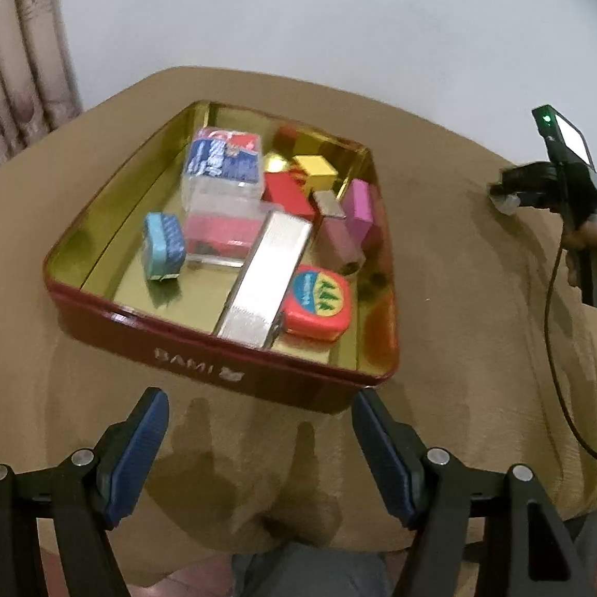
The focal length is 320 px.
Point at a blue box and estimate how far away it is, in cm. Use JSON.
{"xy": [162, 245], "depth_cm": 17.1}
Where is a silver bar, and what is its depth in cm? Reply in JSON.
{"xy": [268, 276], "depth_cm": 17.7}
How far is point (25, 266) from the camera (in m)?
0.19
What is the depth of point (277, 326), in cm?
18.2
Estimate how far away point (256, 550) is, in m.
0.14
